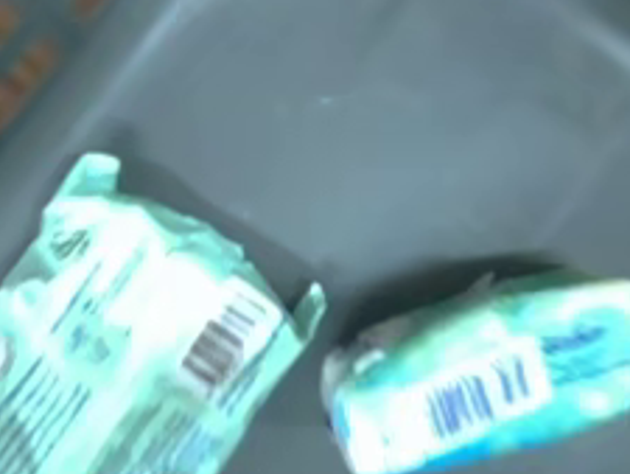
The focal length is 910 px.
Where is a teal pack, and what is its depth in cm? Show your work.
Pixel: (488, 374)
Opposite edges: (473, 292), (513, 449)
Size in pixels = √((513 − 473)² + (449 − 292)²) = 162 px
Real size ≈ 3.6 cm
Distance from the camera = focal length × real size ÷ size in pixels = 910 × 3.6 ÷ 162 = 20.2 cm
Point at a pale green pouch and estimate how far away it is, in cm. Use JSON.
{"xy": [135, 343], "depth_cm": 22.5}
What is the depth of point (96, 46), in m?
0.244
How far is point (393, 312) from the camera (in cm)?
24.9
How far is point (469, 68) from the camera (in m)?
0.257
